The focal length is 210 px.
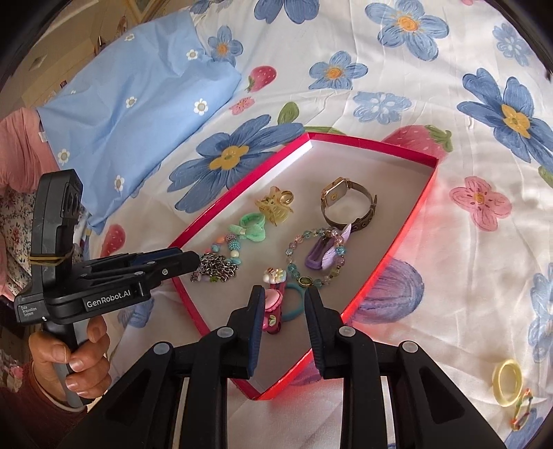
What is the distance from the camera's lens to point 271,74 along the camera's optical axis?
0.483 m

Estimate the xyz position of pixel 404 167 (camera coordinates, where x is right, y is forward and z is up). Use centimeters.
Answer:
(15.3, 22.0, 8.6)

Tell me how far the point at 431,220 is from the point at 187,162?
46.8 centimetres

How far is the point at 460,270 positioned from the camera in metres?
0.131

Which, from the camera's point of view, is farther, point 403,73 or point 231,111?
point 231,111

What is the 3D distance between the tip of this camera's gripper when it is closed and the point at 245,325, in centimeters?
4.9

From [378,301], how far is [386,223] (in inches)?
3.11

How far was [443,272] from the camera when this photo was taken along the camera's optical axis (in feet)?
0.453

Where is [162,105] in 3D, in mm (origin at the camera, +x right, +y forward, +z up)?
(-346, 462, 385)

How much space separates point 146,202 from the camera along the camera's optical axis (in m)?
0.391

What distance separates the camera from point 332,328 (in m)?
0.084

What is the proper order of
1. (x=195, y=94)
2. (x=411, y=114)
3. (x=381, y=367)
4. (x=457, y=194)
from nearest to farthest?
(x=381, y=367), (x=457, y=194), (x=411, y=114), (x=195, y=94)

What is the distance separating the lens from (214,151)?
1.377 feet

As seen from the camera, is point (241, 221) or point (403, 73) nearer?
point (241, 221)

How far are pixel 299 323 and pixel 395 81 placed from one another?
0.479m

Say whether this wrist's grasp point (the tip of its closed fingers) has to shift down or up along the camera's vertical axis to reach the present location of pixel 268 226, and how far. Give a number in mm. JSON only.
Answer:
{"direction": "up", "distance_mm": 49}

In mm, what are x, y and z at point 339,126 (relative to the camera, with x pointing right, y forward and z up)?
(106, 335, 199)

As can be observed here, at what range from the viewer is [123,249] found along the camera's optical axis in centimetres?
33.9

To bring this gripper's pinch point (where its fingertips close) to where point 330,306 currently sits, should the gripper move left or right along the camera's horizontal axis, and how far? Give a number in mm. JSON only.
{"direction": "right", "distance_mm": 38}

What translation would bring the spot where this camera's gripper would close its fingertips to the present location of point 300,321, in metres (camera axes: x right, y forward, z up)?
(0.015, 0.029, -0.030)

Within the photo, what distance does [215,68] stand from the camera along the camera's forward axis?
19.97 inches

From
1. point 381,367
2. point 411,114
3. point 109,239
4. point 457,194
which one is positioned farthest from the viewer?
point 109,239

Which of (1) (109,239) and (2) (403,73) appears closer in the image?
(2) (403,73)

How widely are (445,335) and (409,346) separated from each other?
3.32 inches

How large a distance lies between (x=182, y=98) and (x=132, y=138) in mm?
184

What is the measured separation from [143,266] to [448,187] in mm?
311

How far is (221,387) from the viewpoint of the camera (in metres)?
0.050
